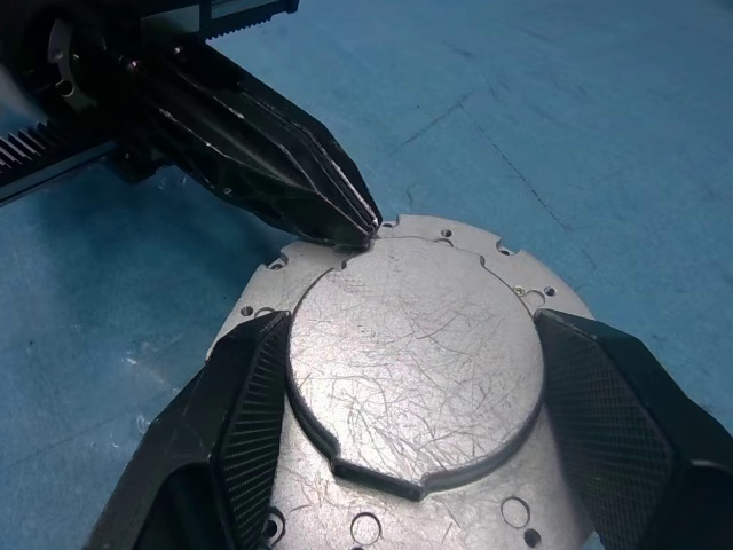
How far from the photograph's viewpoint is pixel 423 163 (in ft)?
0.68

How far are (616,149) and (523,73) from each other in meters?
0.08

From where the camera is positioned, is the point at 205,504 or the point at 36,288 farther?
the point at 36,288

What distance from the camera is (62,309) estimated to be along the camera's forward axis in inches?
5.85

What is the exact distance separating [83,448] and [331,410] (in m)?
0.08

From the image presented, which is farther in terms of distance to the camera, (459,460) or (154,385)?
(154,385)

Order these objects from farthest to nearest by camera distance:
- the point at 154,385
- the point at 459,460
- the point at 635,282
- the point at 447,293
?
the point at 635,282, the point at 154,385, the point at 447,293, the point at 459,460

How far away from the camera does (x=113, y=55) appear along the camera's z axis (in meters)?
0.11

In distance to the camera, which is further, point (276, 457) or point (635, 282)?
point (635, 282)

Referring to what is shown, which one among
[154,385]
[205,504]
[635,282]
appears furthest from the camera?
[635,282]

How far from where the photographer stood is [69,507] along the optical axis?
0.373ft

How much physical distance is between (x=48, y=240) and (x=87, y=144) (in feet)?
0.23

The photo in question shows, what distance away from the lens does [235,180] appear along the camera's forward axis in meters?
0.12

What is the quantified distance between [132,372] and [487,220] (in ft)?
0.47

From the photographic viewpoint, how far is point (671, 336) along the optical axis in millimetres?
157

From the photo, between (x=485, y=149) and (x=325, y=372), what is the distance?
164 mm

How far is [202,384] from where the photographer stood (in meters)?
0.07

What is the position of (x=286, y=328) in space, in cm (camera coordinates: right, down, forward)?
(-1.6, 1.2, 9.9)

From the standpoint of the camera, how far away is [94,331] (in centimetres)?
14.5

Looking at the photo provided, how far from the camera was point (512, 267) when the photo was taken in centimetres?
11.6

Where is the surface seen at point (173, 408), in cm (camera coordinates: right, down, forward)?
(-2.8, 2.0, 6.7)

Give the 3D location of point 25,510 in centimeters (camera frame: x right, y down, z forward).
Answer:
(-8.4, 5.9, 11.3)

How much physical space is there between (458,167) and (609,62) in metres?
0.16
